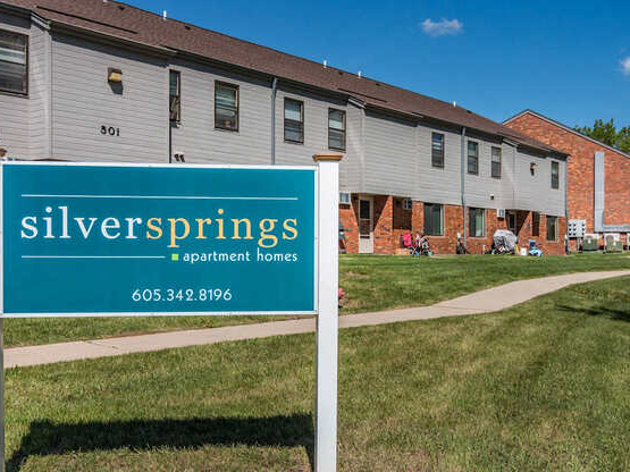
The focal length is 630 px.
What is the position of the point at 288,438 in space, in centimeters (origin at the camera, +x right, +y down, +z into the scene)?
(-18, 140, 437)

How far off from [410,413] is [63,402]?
2.75 meters

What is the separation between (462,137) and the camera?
28211 millimetres

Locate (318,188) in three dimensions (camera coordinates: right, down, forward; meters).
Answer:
(0.02, -0.27, 3.68)

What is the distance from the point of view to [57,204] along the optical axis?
357cm

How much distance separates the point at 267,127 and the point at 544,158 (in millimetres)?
19632

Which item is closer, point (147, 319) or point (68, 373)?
point (68, 373)

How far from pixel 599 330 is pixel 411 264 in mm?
7925

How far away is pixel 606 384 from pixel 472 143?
24555 mm

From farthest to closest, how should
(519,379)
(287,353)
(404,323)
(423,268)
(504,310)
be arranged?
(423,268)
(504,310)
(404,323)
(287,353)
(519,379)

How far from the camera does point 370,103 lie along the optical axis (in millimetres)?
23220

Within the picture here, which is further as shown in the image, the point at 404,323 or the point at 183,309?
the point at 404,323

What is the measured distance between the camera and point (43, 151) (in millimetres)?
15267

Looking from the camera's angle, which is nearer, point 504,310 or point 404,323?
point 404,323

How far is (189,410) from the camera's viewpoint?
489cm

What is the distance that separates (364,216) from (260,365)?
59.6 ft

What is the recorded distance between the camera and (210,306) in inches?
143

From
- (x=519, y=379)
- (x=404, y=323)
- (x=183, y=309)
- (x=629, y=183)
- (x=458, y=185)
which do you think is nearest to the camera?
(x=183, y=309)

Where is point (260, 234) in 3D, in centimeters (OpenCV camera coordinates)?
(-32, -1, 369)

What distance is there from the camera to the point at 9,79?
15214mm

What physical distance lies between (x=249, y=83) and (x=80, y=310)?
675 inches

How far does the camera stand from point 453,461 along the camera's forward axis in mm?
3857

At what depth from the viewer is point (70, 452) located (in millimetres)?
4027
